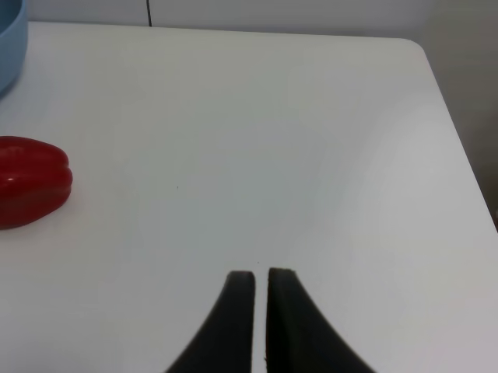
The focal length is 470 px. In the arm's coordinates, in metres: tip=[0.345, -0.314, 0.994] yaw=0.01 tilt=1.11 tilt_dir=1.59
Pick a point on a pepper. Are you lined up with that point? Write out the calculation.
Pepper: pixel (31, 183)
Where the gripper would land if lowered straight down: below the picture
Gap right in the picture ≈ -0.187 m
Gap up in the picture ≈ 0.205 m
Picture right, in the arm's axes = (cos(yaw), sin(yaw)) = (cos(0.01), sin(0.01)) = (1.000, 0.010)
Picture up, in the arm's axes = (-sin(yaw), cos(yaw)) = (-0.010, 1.000)
Move = gap right × picture right + gap up × picture up = -0.187 × (1.000, 0.010) + 0.205 × (-0.010, 1.000) = (-0.189, 0.203) m
New position = tip + move = (0.345, -0.314) + (-0.189, 0.203) = (0.156, -0.111) m
Distance to move = √((-0.189)² + 0.203²) = 0.277 m
Lined up (within 0.02 m)? 0.277 ≥ 0.02, so no
